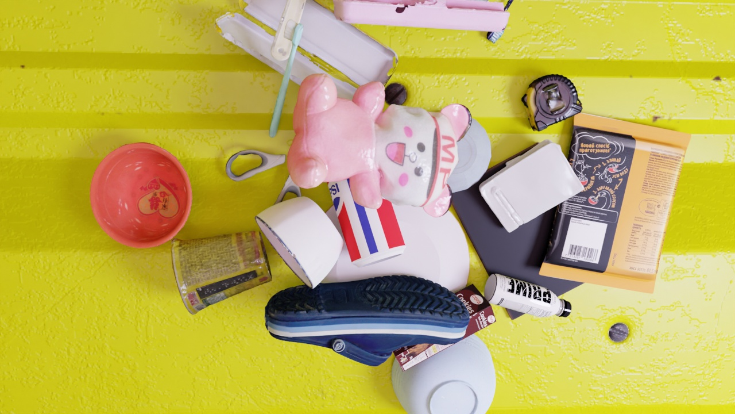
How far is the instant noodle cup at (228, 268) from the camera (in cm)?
67.6
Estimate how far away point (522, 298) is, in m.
0.70
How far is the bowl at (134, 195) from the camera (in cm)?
66.7
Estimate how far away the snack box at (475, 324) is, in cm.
70.8
